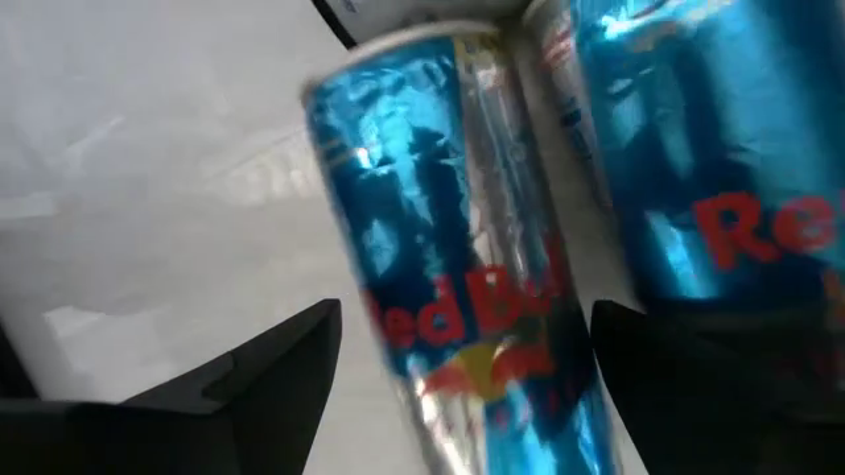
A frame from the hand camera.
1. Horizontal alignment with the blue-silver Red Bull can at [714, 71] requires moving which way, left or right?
right
